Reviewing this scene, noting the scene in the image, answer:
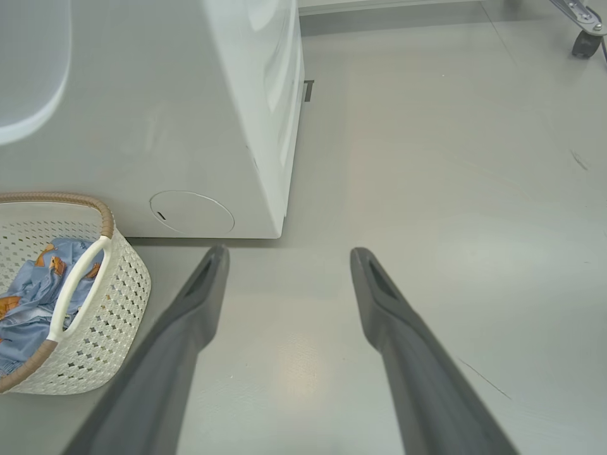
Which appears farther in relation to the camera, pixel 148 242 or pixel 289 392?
pixel 148 242

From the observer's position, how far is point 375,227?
0.484m

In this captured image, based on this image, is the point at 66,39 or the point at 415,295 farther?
the point at 415,295

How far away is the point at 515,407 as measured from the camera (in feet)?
1.052

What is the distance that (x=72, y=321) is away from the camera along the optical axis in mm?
296

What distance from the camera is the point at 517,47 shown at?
0.761 meters

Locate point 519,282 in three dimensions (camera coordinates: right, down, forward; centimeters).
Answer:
(27.2, 7.0, 40.8)

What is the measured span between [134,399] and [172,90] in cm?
26.7

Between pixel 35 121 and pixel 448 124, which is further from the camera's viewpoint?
pixel 448 124

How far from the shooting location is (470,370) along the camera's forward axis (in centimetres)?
34.8

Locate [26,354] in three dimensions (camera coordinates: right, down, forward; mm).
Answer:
(-306, 139, 299)

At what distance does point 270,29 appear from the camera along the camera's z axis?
38.4 centimetres

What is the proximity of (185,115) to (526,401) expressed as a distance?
44.6cm

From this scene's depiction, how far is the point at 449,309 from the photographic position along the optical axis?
393 mm

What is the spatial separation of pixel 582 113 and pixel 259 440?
756mm

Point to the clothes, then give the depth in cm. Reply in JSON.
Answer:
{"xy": [11, 309], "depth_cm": 32.9}

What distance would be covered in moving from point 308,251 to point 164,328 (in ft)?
1.306

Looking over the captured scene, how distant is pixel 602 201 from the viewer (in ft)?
1.565

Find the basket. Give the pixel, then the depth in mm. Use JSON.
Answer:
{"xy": [125, 284], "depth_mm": 361}
